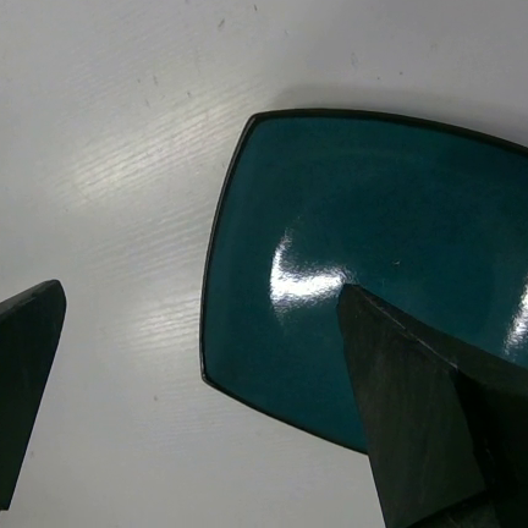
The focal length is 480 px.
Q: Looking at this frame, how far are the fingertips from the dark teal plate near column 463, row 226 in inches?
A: 5.9
